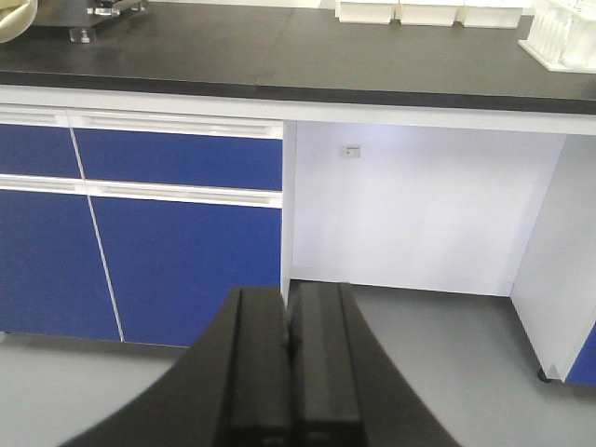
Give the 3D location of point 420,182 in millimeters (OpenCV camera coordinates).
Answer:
(341, -53, 1193)

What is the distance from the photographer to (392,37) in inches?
41.76

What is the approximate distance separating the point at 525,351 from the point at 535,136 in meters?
0.542

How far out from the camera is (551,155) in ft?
3.666

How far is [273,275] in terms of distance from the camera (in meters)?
1.008

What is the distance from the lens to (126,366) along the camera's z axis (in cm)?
115.8

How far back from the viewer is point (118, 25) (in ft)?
3.606

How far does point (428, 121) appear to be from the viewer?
2.492 feet

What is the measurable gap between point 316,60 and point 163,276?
571 mm

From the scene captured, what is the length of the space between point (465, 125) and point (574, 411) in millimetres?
758

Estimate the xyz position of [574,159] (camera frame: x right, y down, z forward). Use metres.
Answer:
(0.645, -0.097, 1.053)

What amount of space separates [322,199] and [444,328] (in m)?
0.472

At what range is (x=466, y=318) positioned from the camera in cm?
127.0

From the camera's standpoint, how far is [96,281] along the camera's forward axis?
1066 millimetres

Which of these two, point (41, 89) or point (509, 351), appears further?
point (509, 351)

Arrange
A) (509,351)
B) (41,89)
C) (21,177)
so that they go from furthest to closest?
(509,351)
(21,177)
(41,89)

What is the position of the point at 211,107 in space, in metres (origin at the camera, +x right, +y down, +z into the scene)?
(-0.132, -0.165, 0.799)

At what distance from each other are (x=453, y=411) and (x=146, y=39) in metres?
1.060

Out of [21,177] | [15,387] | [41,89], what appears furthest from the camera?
[15,387]

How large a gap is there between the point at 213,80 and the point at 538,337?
96.5 centimetres

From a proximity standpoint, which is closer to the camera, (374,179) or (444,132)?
(444,132)

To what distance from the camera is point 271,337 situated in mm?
92

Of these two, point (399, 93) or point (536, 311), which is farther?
point (536, 311)
